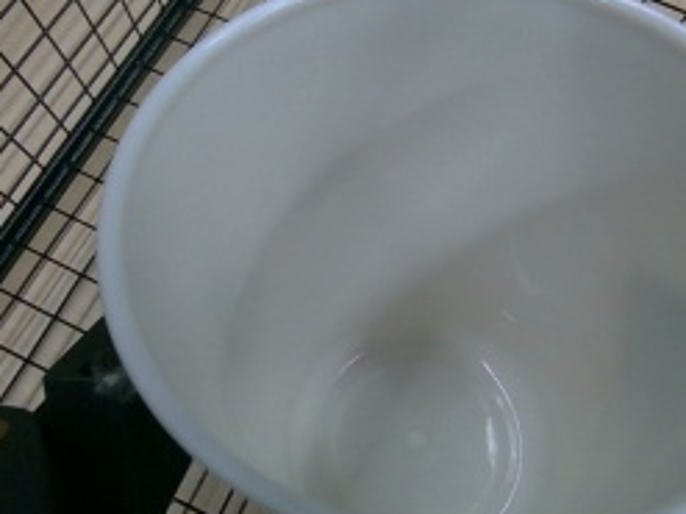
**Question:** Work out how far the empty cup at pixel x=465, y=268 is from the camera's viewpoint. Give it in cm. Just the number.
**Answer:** 9.9

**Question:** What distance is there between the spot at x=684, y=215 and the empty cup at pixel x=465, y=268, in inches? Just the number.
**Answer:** 1.6

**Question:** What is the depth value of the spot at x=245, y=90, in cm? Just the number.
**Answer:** 6.7

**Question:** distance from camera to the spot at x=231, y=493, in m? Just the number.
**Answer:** 0.154

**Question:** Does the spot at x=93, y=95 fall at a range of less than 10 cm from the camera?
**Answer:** No

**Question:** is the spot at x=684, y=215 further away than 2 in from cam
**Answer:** Yes

